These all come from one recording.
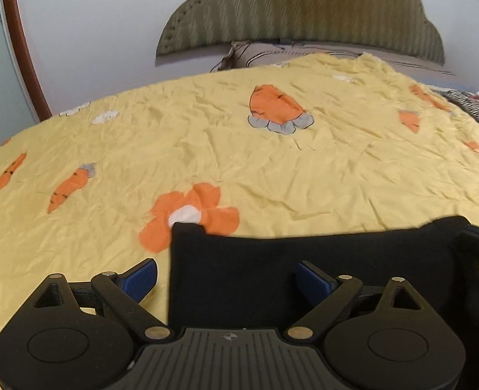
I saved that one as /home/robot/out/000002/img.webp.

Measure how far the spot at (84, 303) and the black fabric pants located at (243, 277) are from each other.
about 10.4cm
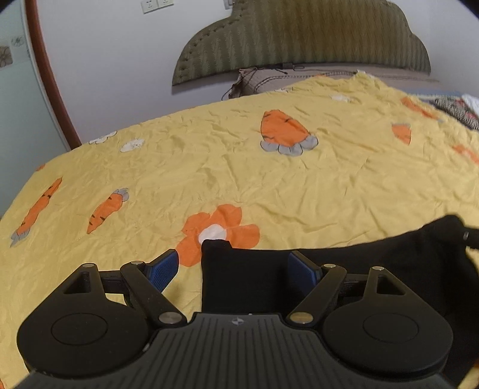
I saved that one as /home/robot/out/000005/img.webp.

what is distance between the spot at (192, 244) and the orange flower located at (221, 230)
about 3.6cm
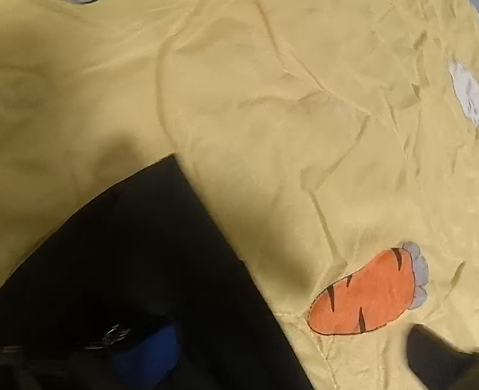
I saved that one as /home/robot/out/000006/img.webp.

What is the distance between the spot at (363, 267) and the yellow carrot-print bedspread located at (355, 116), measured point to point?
about 9.0cm
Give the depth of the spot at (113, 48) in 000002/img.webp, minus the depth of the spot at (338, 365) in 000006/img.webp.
77.3cm
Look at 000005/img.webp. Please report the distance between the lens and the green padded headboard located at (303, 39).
about 102.1cm
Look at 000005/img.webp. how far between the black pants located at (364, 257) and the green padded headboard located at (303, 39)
about 134.5cm
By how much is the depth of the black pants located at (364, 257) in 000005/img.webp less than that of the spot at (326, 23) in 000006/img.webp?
7.0cm
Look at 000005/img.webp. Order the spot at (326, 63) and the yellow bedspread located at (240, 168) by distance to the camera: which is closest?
the yellow bedspread located at (240, 168)
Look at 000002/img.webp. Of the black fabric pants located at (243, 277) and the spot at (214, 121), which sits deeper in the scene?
the spot at (214, 121)
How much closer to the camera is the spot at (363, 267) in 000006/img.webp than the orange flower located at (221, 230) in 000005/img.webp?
3.8cm
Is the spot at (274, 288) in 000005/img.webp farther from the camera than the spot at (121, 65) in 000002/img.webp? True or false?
false
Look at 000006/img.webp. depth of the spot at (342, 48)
about 23.8cm
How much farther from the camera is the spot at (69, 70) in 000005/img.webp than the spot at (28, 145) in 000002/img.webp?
46.6cm
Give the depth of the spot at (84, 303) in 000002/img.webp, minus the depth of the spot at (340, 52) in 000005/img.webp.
-101.0cm
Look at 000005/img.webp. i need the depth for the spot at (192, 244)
about 24.4cm
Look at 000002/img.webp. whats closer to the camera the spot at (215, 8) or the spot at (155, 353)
the spot at (155, 353)
